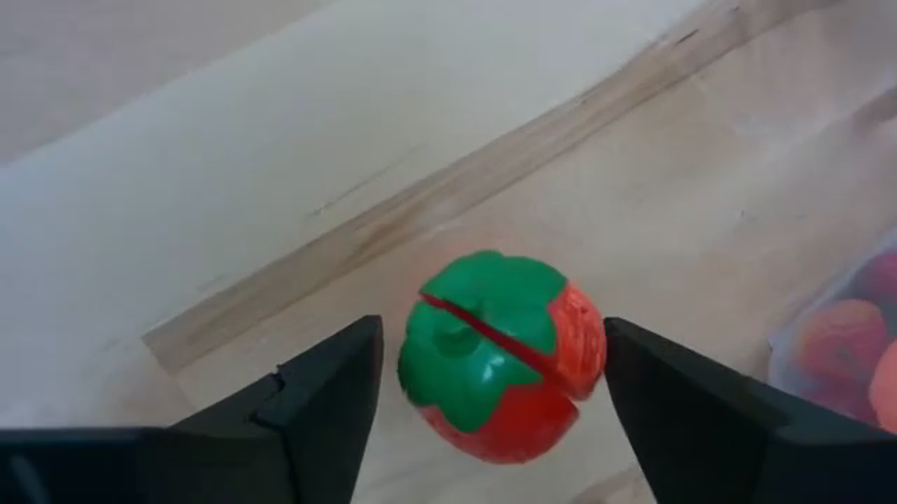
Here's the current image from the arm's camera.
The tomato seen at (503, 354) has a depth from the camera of 8.4 cm.
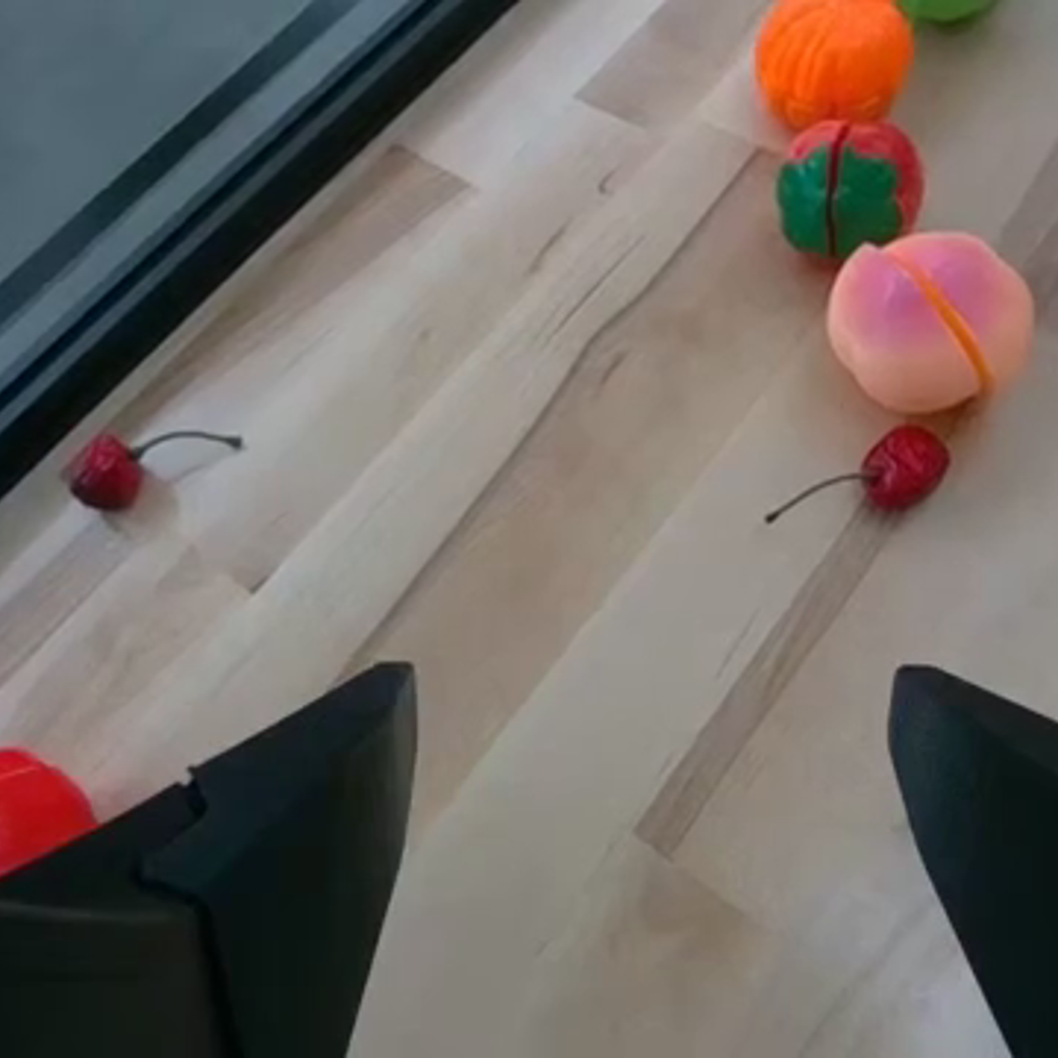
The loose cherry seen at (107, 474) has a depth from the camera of 29.8 cm.
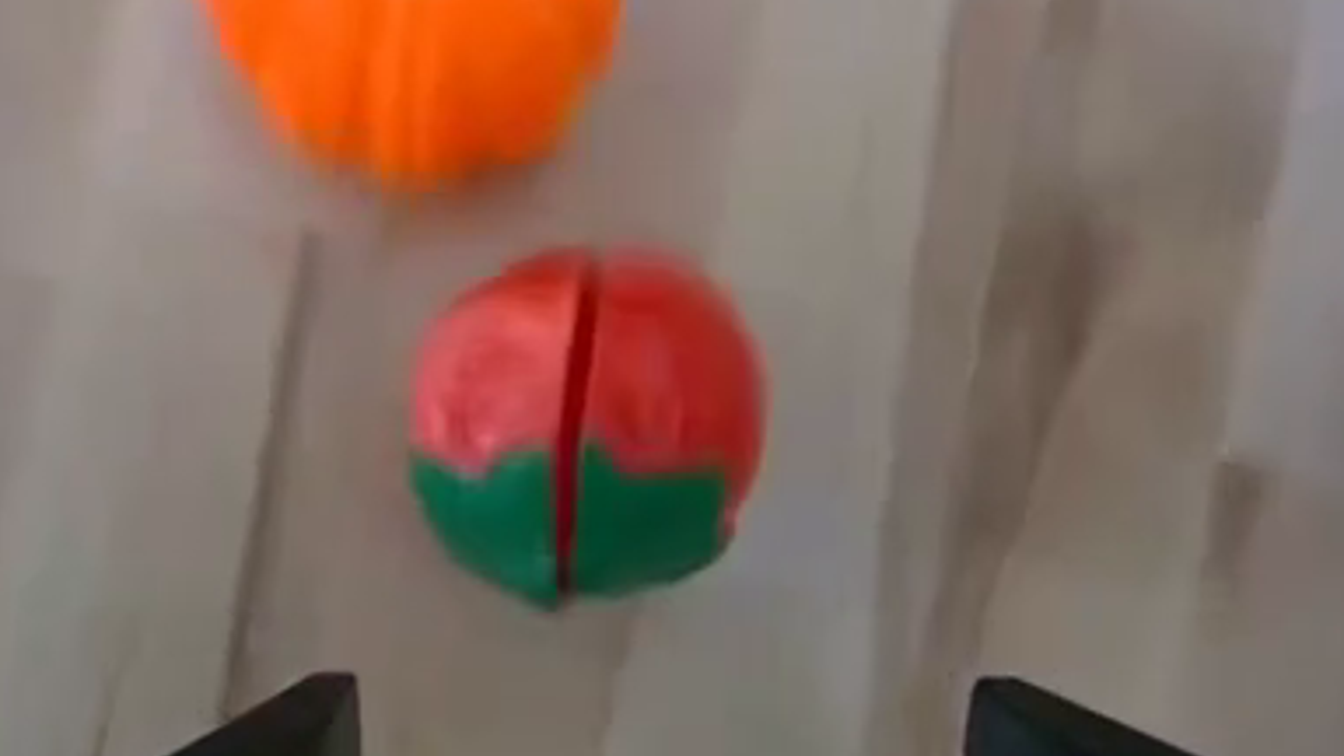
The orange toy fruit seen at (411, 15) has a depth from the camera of 12.6 cm.
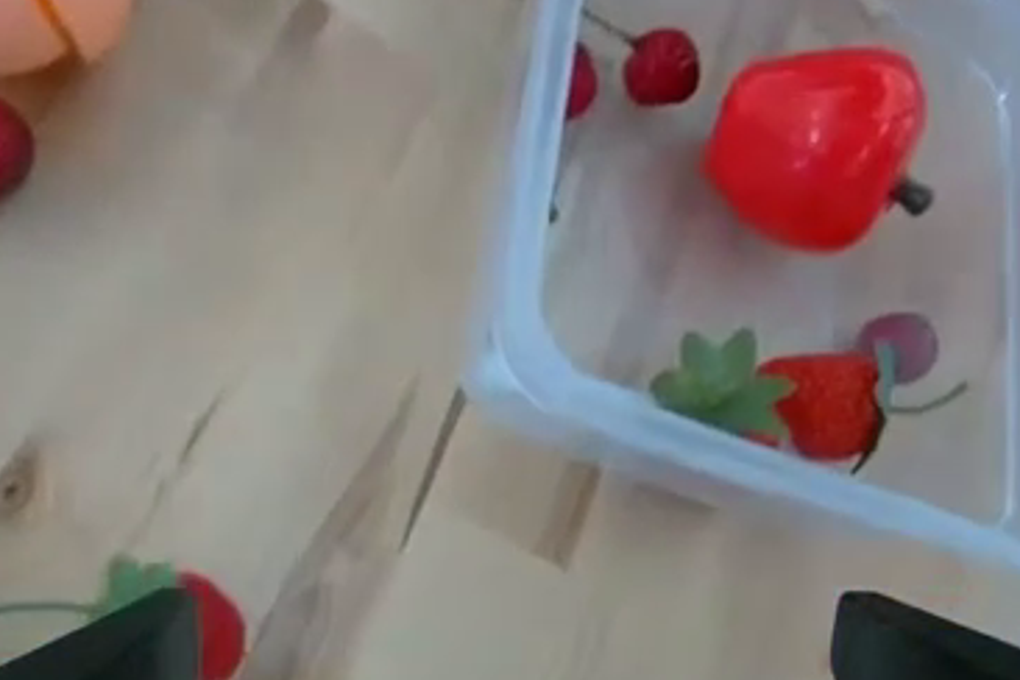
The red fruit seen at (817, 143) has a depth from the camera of 24.7 cm.
